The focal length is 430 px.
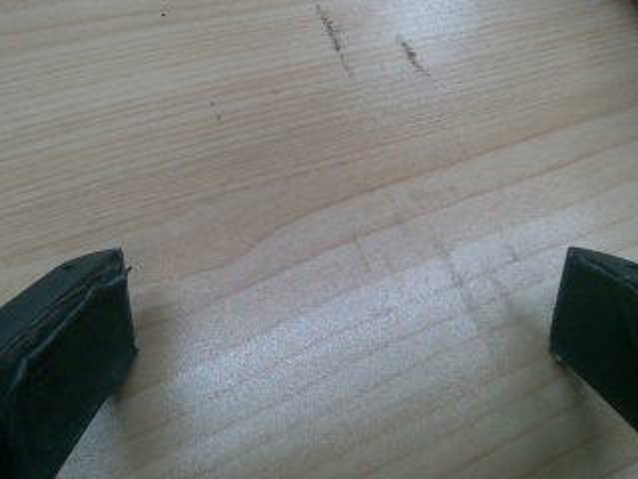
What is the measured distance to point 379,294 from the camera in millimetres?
103

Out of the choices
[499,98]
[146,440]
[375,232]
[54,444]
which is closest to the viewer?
[54,444]

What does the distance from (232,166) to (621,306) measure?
91 millimetres

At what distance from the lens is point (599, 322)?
7.8 cm

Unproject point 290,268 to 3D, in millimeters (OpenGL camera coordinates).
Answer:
(-7, -7, -105)

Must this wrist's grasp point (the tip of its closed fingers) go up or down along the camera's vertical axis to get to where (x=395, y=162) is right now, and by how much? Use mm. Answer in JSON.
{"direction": "up", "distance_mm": 29}

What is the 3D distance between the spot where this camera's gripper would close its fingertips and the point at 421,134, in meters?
0.05

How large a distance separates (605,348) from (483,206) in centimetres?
4.7

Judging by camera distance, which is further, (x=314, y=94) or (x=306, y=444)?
(x=314, y=94)

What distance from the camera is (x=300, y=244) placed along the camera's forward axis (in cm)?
10.8

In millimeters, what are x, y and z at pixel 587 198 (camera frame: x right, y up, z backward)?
(71, 11, -118)

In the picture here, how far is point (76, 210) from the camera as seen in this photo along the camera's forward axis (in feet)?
0.36

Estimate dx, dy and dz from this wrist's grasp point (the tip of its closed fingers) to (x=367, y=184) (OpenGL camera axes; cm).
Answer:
(1.0, 2.2, -0.3)

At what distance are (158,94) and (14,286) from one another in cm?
6.7

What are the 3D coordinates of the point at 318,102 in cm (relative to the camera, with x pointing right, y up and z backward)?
(0.0, 4.1, -12.9)

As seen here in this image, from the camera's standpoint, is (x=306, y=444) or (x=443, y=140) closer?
(x=306, y=444)

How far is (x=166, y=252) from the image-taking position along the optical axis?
106 millimetres

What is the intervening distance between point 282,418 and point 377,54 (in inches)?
4.36

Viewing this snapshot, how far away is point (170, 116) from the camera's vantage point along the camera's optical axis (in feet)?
0.41

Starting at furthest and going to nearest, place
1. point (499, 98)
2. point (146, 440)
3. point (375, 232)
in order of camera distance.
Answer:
point (499, 98) → point (375, 232) → point (146, 440)

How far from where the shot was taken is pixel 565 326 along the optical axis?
8.8 cm

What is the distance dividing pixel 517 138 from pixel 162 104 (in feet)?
0.34

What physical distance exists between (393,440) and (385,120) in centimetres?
8.4

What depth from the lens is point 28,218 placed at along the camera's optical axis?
0.11 metres

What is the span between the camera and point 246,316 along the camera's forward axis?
100 mm

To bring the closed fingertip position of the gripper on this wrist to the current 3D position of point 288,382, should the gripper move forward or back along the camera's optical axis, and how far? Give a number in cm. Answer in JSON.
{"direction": "back", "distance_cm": 2.0}
